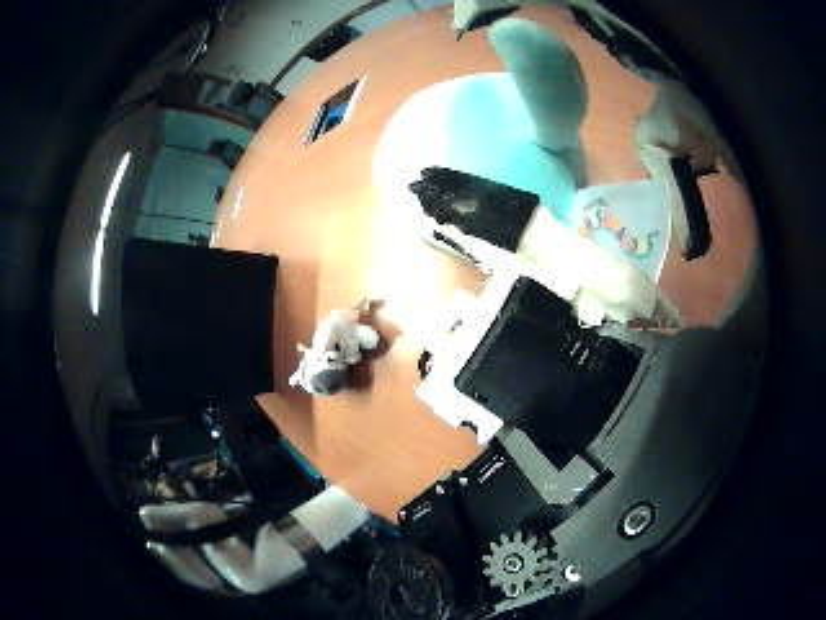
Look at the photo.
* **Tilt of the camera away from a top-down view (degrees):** 29
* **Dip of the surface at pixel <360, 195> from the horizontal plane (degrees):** 0
